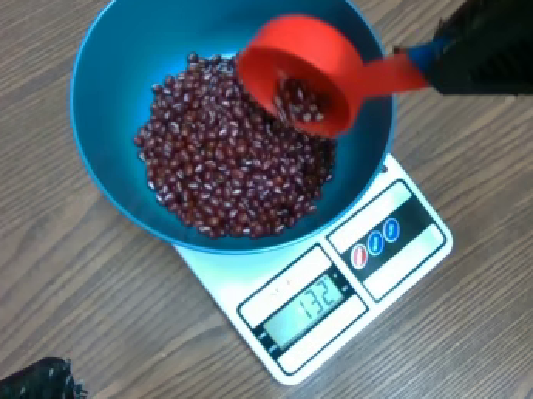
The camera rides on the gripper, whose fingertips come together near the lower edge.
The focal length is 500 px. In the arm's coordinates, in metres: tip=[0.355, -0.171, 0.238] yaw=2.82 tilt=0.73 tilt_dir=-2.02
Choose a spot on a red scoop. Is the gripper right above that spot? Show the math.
Red scoop: at (297, 48)
Spot straight below the gripper: (278, 358)
Error right in the picture ≈ 0.000 m
Error up in the picture ≈ 0.135 m
Picture right, in the arm's axes = (cos(yaw), sin(yaw)) = (cos(2.82), sin(2.82)) = (-0.949, 0.316)
Picture up, in the arm's axes = (-sin(yaw), cos(yaw)) = (-0.316, -0.949)
Move = error right × picture right + error up × picture up = 0.000 × (-0.949, 0.316) + 0.135 × (-0.316, -0.949) = (-0.043, -0.128) m
New position = tip + move = (0.355, -0.171) + (-0.043, -0.128) = (0.312, -0.299) m
Distance to move = √((-0.043)² + (-0.128)²) = 0.135 m
Lined up (within 0.02 m)? 0.135 ≥ 0.02, so no
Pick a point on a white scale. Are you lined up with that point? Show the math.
White scale: at (305, 293)
Spot straight below the gripper: (278, 358)
Error right in the picture ≈ 0.016 m
Error up in the picture ≈ 0.040 m
Picture right, in the arm's axes = (cos(yaw), sin(yaw)) = (cos(2.82), sin(2.82)) = (-0.949, 0.316)
Picture up, in the arm's axes = (-sin(yaw), cos(yaw)) = (-0.316, -0.949)
Move = error right × picture right + error up × picture up = 0.016 × (-0.949, 0.316) + 0.040 × (-0.316, -0.949) = (-0.028, -0.033) m
New position = tip + move = (0.355, -0.171) + (-0.028, -0.033) = (0.327, -0.204) m
Distance to move = √((-0.028)² + (-0.033)²) = 0.043 m
Lined up (within 0.02 m)? 0.043 ≥ 0.02, so no
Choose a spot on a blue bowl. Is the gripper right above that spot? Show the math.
Blue bowl: at (198, 6)
Spot straight below the gripper: (278, 358)
Error right in the picture ≈ -0.056 m
Error up in the picture ≈ 0.203 m
Picture right, in the arm's axes = (cos(yaw), sin(yaw)) = (cos(2.82), sin(2.82)) = (-0.949, 0.316)
Picture up, in the arm's axes = (-sin(yaw), cos(yaw)) = (-0.316, -0.949)
Move = error right × picture right + error up × picture up = -0.056 × (-0.949, 0.316) + 0.203 × (-0.316, -0.949) = (-0.011, -0.210) m
New position = tip + move = (0.355, -0.171) + (-0.011, -0.210) = (0.344, -0.381) m
Distance to move = √((-0.011)² + (-0.210)²) = 0.210 m
Lined up (within 0.02 m)? 0.210 ≥ 0.02, so no
